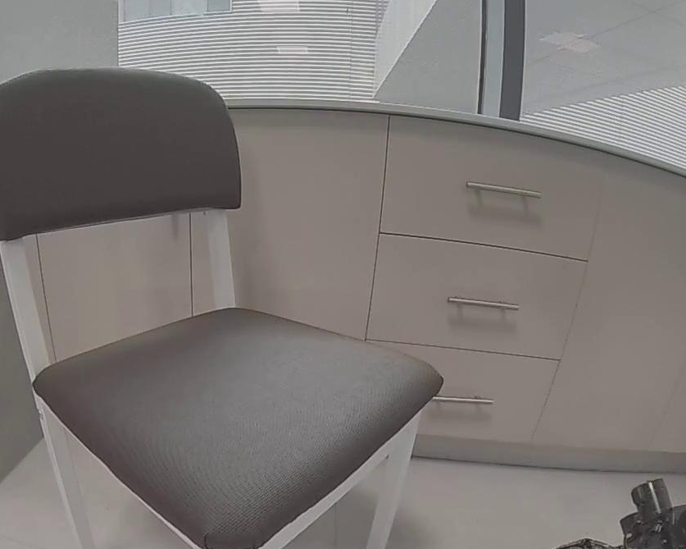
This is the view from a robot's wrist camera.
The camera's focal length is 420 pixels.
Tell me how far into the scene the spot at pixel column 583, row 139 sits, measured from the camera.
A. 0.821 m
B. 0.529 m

A

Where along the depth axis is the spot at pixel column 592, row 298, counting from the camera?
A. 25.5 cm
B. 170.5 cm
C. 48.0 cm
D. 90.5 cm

D

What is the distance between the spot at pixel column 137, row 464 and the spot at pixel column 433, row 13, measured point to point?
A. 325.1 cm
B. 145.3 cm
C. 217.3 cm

B

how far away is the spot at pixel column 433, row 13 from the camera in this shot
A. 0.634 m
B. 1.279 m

B

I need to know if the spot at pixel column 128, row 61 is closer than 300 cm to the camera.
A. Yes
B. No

A

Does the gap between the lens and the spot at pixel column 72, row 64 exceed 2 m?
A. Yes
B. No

B

